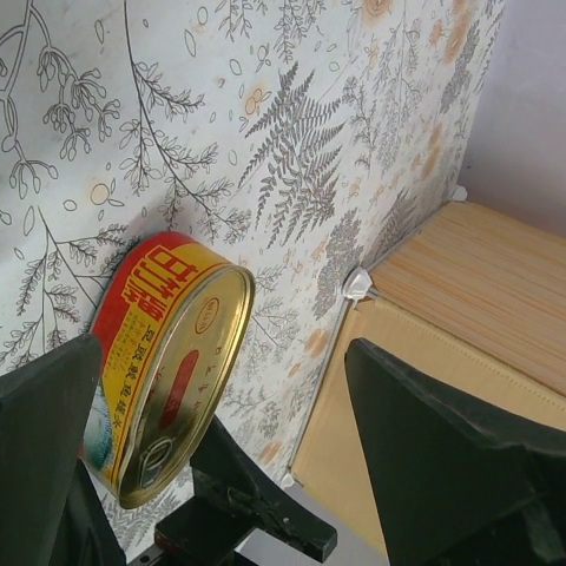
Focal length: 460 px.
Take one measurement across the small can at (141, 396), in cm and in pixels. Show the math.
Real size: about 12.7 cm
Opposite edges: (106, 486), (202, 246)
Size in pixels = sqrt((202 - 106)^2 + (486 - 246)^2) = 258 px
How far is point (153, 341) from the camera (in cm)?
19.2
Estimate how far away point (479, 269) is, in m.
0.531
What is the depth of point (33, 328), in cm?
19.0
